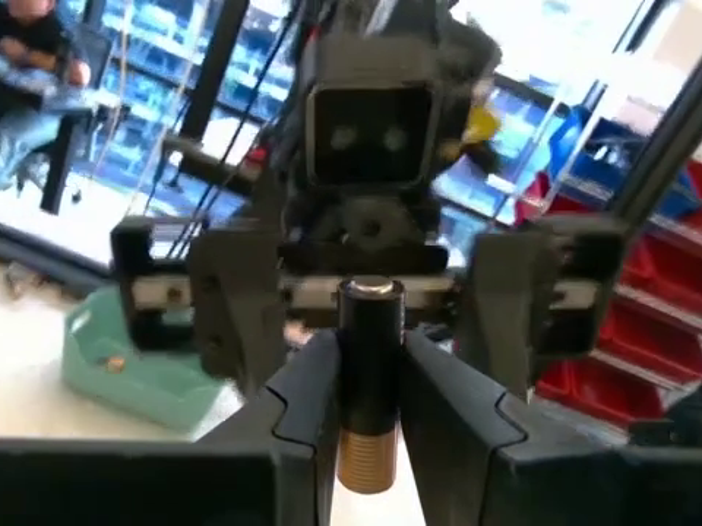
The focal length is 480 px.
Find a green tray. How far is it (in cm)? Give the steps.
Position in the image: (129, 380)
Edges: (67, 317), (196, 425)
Span in pixels = √((196 − 67)² + (425 − 317)²) = 168 px
True span ≈ 15.2 cm
Distance from the camera = focal length × true span / span in pixels = 480 × 15.2 / 168 = 43.4 cm
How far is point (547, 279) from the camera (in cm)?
16.3
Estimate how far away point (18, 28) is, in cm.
212.3
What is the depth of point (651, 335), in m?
2.109
